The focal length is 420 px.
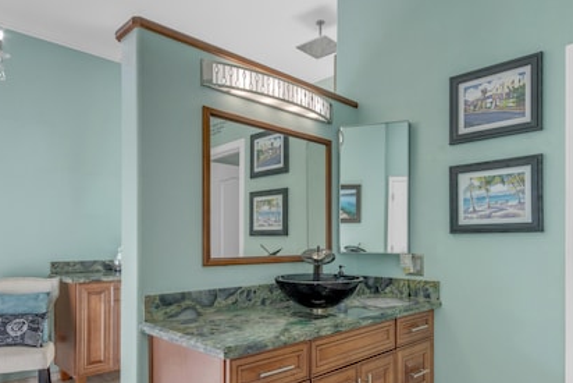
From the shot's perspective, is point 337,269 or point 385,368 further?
point 337,269

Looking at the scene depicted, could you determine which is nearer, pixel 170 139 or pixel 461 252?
pixel 170 139

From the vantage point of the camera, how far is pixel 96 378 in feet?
12.8

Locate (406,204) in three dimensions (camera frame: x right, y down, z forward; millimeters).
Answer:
(749, 84, 2606)

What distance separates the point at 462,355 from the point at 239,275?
1.36 m

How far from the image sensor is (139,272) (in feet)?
6.11

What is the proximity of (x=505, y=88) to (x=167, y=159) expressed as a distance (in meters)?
1.79

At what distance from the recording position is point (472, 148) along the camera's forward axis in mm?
2385

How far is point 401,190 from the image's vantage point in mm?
2628

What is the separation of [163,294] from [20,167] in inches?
105

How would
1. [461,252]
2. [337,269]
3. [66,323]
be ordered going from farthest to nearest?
1. [66,323]
2. [337,269]
3. [461,252]

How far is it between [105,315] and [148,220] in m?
2.22

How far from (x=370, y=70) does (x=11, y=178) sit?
10.4ft

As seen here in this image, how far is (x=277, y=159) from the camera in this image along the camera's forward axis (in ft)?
8.32

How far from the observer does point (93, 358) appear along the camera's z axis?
357 centimetres

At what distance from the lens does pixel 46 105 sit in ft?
13.2

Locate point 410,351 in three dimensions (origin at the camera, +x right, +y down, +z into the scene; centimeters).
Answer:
(69, 89, 226)

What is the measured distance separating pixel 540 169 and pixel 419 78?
0.93 metres

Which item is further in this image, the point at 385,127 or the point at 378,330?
the point at 385,127

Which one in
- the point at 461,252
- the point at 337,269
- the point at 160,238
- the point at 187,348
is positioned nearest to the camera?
the point at 187,348

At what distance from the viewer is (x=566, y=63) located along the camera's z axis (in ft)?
6.85

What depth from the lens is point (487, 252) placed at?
2.29 meters

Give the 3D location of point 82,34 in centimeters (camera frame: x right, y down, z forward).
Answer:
(-190, -145, 410)
